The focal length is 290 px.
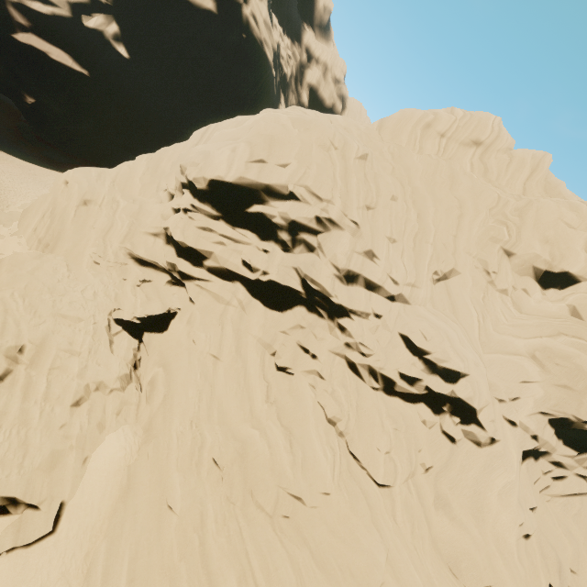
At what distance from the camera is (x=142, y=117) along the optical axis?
153 ft

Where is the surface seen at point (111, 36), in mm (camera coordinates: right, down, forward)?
(-24250, -34268, 39094)

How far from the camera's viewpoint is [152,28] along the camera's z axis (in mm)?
41031

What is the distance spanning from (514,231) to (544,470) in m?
14.9

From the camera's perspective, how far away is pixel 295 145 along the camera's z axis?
17297mm

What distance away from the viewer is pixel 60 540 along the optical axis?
10.7 meters

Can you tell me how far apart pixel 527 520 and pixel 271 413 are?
13932 mm

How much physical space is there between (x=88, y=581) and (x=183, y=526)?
3301 mm

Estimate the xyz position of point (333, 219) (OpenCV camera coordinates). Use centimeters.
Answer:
(226, -417, 1659)

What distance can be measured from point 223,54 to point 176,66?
801cm

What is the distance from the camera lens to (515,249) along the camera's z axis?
811 inches

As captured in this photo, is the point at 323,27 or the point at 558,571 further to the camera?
the point at 323,27

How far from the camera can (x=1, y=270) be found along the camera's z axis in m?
16.3

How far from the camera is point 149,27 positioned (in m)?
40.8

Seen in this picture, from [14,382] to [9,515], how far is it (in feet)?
16.0

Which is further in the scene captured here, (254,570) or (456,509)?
(456,509)

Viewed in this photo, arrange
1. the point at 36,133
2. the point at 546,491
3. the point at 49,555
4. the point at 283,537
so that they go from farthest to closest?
1. the point at 36,133
2. the point at 546,491
3. the point at 283,537
4. the point at 49,555

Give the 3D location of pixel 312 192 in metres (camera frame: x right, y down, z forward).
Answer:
(1.07, -5.75, 16.64)

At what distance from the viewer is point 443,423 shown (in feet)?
54.3

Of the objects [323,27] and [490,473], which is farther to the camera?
[323,27]

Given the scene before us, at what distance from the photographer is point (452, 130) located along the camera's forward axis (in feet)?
82.3

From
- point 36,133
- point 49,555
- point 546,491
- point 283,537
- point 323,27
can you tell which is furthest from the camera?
point 323,27

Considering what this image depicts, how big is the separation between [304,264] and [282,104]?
6193 centimetres
